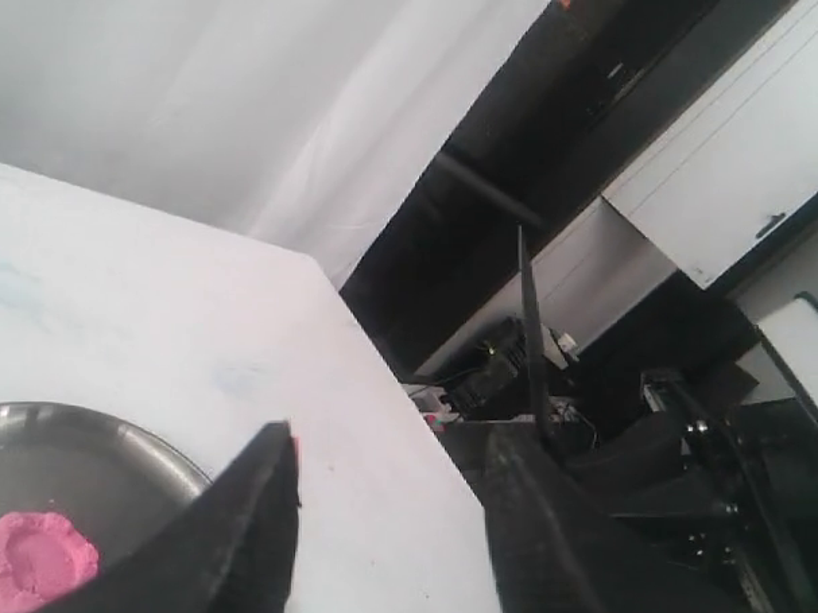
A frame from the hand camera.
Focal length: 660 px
Give me the in-plane correction for aiming the gripper at the pink dough at pixel x=27, y=567. Roughly is fine.
Answer: left 0.19 m, then down 0.19 m
How far in front of the tool tip does the pink dough at pixel x=27, y=567 sit along the gripper's axis, ignoring sideways offset? Roughly is fine.
Answer: 0.18 m
